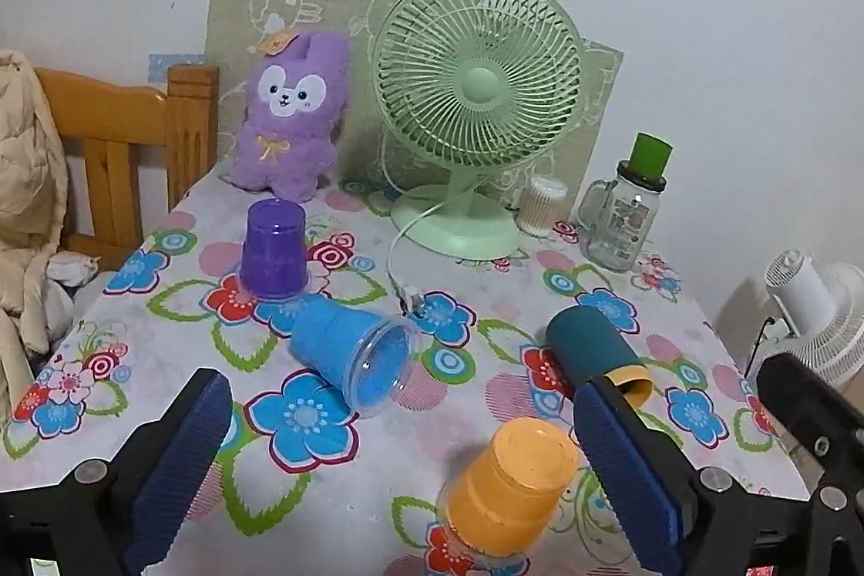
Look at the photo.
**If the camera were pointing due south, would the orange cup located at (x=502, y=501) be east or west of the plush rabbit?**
west

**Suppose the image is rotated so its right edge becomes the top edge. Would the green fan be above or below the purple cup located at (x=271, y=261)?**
above

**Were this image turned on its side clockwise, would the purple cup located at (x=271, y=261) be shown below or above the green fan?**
above

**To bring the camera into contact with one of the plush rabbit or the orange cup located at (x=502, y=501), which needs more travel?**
the plush rabbit

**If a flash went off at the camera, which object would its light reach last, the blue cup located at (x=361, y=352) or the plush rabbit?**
the plush rabbit

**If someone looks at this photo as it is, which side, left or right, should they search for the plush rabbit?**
left

